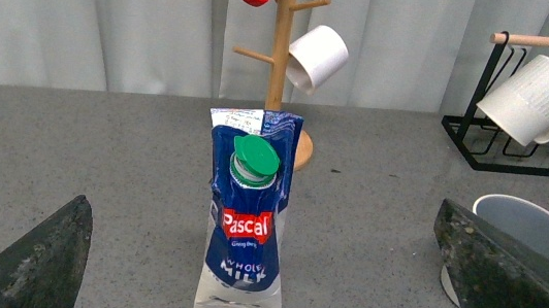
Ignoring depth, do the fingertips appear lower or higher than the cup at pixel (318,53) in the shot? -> In the shot, the fingertips appear lower than the cup at pixel (318,53).
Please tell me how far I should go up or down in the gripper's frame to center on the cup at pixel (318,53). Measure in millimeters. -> You'd move 99mm down.
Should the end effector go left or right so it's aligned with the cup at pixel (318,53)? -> I'm going with right.
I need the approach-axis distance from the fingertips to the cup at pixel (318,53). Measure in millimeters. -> It's 424mm.
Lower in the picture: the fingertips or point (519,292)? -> Point (519,292) is lower in the picture.
